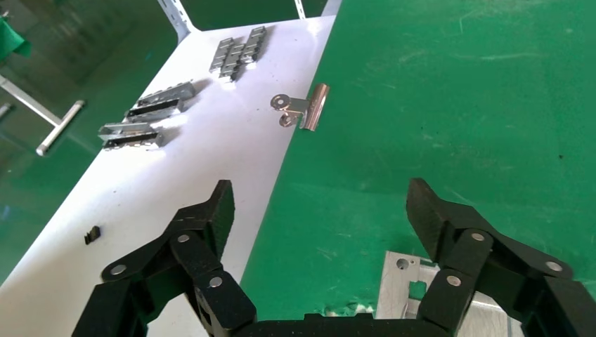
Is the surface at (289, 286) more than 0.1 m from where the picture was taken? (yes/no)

yes

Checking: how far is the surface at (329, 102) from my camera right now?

roughly 0.373 m

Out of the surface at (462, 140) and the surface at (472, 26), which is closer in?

the surface at (462, 140)

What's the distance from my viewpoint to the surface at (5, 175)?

roughly 2.229 m

